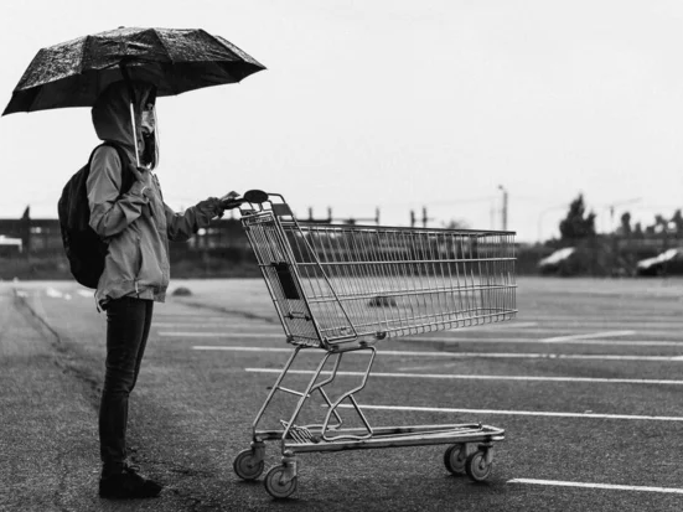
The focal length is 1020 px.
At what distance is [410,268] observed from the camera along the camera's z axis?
17.8ft

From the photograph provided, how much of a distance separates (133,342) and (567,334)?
1060 centimetres

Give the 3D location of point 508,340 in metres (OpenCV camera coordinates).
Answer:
(2.20, 1.11, 13.35)

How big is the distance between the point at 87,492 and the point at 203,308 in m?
16.9

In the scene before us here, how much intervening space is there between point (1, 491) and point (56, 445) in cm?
116

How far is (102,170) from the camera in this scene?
15.6 ft

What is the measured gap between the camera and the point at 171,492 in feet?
15.9

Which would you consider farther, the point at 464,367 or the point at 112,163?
the point at 464,367

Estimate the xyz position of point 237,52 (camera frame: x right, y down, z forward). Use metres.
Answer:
(-0.53, -1.04, 5.18)

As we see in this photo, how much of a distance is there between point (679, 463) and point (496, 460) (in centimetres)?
99

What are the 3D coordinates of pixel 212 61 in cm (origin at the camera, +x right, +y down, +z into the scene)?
(-64, -97, 504)

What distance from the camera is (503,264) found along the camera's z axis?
5887 millimetres

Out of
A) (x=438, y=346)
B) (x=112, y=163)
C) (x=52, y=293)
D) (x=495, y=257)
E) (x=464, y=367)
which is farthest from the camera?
(x=52, y=293)

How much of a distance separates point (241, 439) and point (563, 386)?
3563 millimetres

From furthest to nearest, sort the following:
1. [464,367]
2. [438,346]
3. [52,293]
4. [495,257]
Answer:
1. [52,293]
2. [438,346]
3. [464,367]
4. [495,257]

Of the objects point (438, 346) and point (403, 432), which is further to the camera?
point (438, 346)

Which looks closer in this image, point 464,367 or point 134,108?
point 134,108

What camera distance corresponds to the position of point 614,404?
7.69 m

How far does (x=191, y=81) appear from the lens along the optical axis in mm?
5812

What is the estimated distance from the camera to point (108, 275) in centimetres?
476

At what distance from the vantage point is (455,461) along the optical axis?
530cm

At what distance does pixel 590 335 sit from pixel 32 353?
7517mm

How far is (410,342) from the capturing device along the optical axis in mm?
13087
